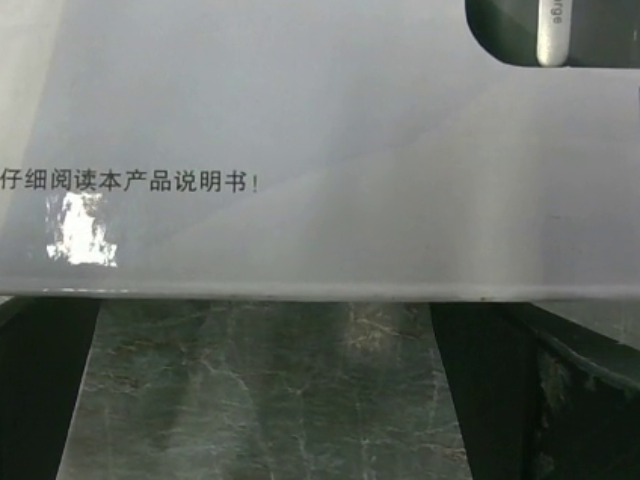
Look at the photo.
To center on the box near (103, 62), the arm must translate left.
